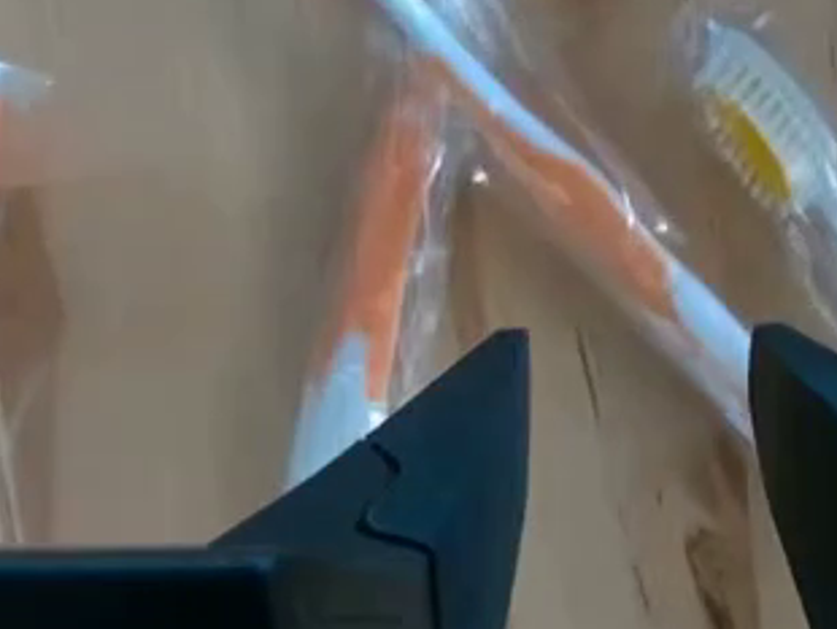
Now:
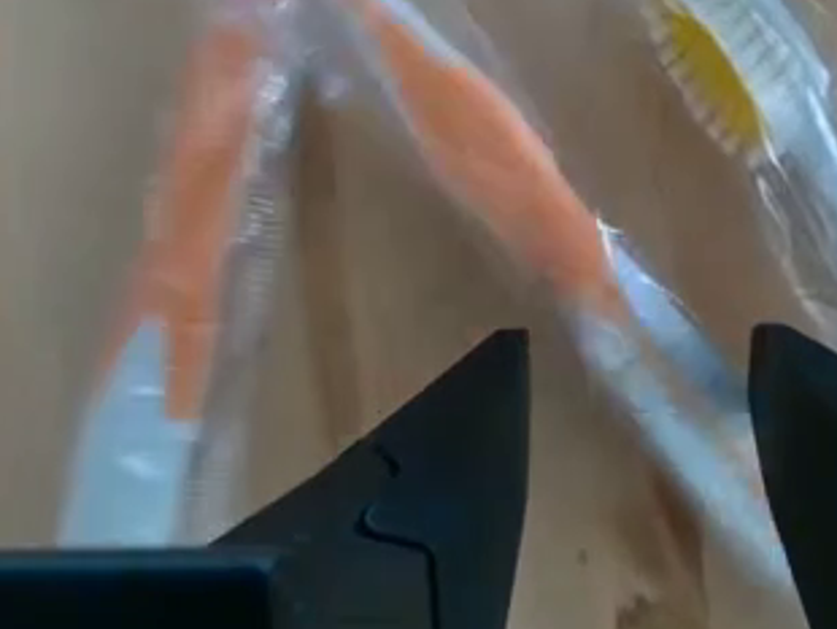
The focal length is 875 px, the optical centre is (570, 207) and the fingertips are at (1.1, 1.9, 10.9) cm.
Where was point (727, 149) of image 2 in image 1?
[765, 206]
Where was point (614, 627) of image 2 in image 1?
[683, 550]
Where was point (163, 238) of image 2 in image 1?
[361, 275]
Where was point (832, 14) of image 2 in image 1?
out of view
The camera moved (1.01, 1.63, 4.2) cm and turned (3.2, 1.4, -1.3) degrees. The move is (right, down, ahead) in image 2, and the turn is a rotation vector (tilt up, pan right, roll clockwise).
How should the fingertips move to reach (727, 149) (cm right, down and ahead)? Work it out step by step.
In image 1: (765, 206)
Lens distortion: small
Corrected for the turn = (765, 206) rotated by (-3.2, -1.4, 1.3) degrees = (742, 259)
Shift in y = 259 − 149 = 110 px
Pixels from centre = 259 − 207 = 52 px
Depth = (focal length × move down − pixels from centre × move ahead) / shift = (875 × 1.63 − 52 × 4.2) / 110 = (1426.25 − 218.4) / 110 = 1207.85 / 110 = 11.0 cm
Right of the camera = (x − centre x) × depth / focal length = (727 − 570) × 11.0 / 875 = 2.0 cm
Down from the camera = (y − centre y) × depth / focal length = (149 − 207) × 11.0 / 875 = -0.7 cm
Offset = (right, down, depth) − fingertips = (2.0, -0.7, 11.0) − (1.1, 1.9, 10.9) = (0.9, -2.6, 0.1) cm
Between the fingers? no
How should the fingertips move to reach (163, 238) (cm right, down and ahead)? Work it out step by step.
In image 1: (361, 275)
Lens distortion: small
Corrected for the turn = (361, 275) rotated by (-3.2, -1.4, 1.3) degrees = (335, 320)
Shift in x = 335 − 163 = 172 px
Pixels from centre = 335 − 570 = -235 px
Depth = (focal length × move right − pixels from centre × move ahead) / shift = (875 × 1.01 − (-235) × 4.2) / 172 = (883.75 − (-987)) / 172 = 1870.75 / 172 = 10.9 cm
Right of the camera = (x − centre x) × depth / focal length = (163 − 570) × 10.9 / 875 = -5.1 cm
Down from the camera = (y − centre y) × depth / focal length = (238 − 207) × 10.9 / 875 = 0.4 cm
Offset = (right, down, depth) − fingertips = (-5.1, 0.4, 10.9) − (1.1, 1.9, 10.9) = (-6.2, -1.5, 0.0) cm
Between the fingers? no
